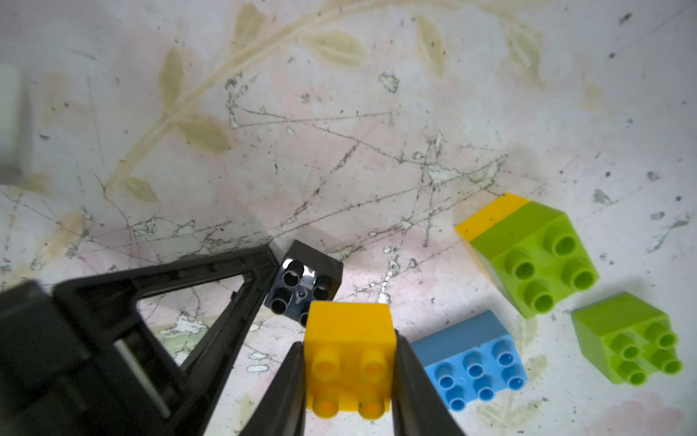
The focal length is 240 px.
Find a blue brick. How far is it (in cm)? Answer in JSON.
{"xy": [468, 356], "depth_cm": 13.1}
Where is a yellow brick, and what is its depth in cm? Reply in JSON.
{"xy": [349, 333], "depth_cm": 8.5}
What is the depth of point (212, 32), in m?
0.115
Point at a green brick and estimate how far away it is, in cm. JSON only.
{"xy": [531, 251], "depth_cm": 9.5}
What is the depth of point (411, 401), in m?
0.068
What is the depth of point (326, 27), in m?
0.112
